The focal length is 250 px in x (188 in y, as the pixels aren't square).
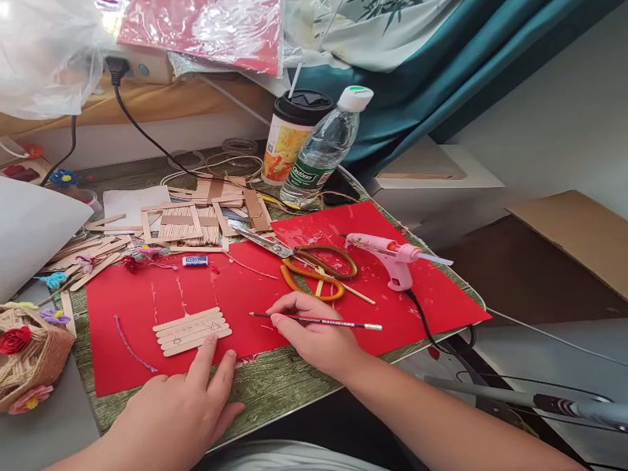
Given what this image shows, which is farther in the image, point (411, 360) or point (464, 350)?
point (464, 350)

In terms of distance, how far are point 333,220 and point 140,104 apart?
0.382 meters

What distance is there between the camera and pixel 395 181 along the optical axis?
0.707 metres

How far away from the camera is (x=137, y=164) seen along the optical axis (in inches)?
16.68

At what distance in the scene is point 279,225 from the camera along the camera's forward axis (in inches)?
17.15

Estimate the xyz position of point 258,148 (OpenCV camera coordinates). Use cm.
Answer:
(-11.8, -24.2, 53.4)

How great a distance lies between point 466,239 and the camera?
0.922 meters

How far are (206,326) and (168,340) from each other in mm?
52

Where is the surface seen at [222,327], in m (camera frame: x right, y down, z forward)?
(-0.116, 0.163, 0.301)

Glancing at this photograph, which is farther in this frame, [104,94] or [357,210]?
[357,210]

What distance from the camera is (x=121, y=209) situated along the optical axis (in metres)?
0.344

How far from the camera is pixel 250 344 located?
0.307 metres

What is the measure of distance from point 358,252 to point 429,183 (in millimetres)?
410

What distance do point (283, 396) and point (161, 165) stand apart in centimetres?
54.2

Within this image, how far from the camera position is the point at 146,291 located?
0.956ft

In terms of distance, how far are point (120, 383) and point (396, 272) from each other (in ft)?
1.354

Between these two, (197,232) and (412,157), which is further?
(412,157)

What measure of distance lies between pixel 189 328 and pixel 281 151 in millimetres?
379

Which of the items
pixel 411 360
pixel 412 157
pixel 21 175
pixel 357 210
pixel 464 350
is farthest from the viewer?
pixel 464 350

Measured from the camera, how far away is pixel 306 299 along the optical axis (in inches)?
11.81

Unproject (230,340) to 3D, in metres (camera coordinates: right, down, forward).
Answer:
(-0.104, 0.182, 0.297)

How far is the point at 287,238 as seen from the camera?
16.83 inches

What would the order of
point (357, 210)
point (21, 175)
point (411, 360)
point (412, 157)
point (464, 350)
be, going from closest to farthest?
1. point (21, 175)
2. point (357, 210)
3. point (412, 157)
4. point (411, 360)
5. point (464, 350)
